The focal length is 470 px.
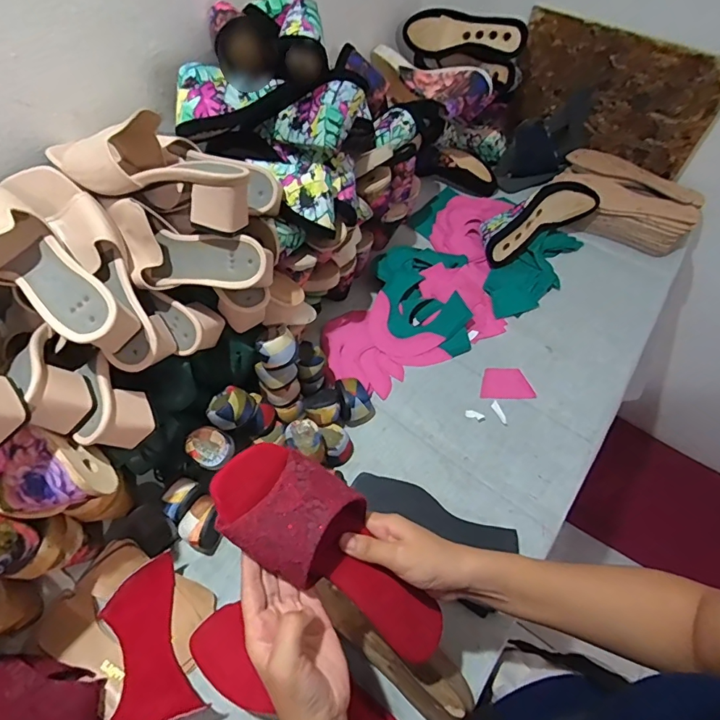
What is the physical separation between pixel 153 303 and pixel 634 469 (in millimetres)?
1582

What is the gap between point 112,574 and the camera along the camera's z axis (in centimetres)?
56.7

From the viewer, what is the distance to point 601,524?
165.4 cm

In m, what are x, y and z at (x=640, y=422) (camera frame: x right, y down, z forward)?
(0.883, 0.197, 1.475)

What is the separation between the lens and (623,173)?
0.913 meters

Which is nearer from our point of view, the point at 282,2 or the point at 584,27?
the point at 282,2

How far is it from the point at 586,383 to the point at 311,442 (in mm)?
440

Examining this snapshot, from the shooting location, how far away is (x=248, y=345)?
24.06 inches

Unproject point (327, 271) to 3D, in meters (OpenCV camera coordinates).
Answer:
(-0.051, -0.136, 0.726)

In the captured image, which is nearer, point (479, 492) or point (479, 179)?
point (479, 492)

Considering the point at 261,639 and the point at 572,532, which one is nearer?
the point at 261,639

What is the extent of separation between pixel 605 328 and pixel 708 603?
1.730ft

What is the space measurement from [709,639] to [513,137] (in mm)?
922

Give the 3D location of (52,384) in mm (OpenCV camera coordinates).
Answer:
(-284, 23, 432)

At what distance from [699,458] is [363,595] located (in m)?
1.478

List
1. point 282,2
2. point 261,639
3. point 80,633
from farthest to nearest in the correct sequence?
point 282,2, point 80,633, point 261,639

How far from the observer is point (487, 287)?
82.7cm

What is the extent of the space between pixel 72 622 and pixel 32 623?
4.5 centimetres

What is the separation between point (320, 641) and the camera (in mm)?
364

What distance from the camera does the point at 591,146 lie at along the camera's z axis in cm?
96.2

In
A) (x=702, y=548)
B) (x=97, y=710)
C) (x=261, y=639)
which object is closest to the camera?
(x=261, y=639)

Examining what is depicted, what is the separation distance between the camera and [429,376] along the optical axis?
733 millimetres

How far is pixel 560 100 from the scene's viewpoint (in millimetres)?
946
